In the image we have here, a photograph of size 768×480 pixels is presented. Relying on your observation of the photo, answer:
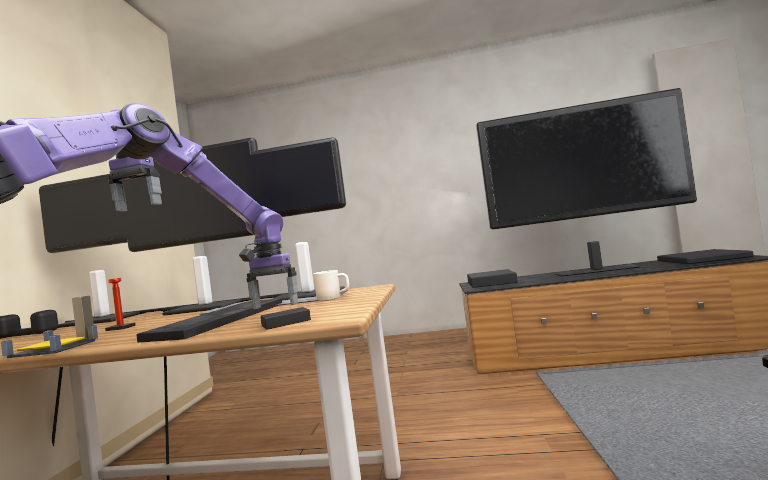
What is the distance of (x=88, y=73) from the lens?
200.9cm

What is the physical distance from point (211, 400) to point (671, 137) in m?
3.549

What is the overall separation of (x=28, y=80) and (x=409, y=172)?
8.972ft

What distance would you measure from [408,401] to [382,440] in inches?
28.08

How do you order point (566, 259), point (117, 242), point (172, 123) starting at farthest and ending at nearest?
1. point (566, 259)
2. point (172, 123)
3. point (117, 242)

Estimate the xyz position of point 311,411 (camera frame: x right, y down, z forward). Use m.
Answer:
(-0.427, 1.009, 2.158)

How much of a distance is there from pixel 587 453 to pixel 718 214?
2.972 m

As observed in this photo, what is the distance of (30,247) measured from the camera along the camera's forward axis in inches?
63.10

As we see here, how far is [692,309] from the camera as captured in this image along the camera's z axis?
2.197 meters

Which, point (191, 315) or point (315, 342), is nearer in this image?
point (315, 342)

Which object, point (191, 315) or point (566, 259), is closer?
point (191, 315)

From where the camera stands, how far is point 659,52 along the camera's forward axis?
10.722 feet

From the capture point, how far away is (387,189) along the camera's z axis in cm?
369.2

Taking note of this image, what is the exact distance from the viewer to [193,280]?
2.644m

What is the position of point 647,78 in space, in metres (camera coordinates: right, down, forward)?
(2.425, -1.486, 3.374)

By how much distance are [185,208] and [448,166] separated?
263.7 centimetres

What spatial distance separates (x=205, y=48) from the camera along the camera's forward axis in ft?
9.846

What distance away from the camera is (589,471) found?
1.336m

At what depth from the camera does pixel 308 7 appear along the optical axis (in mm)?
2669

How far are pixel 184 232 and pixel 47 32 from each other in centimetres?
134.9

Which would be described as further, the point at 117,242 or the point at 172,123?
the point at 172,123

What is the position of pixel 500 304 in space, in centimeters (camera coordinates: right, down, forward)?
(74.6, 41.3, 234.9)

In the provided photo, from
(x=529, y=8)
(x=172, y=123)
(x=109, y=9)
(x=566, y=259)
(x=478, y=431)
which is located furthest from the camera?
(x=566, y=259)
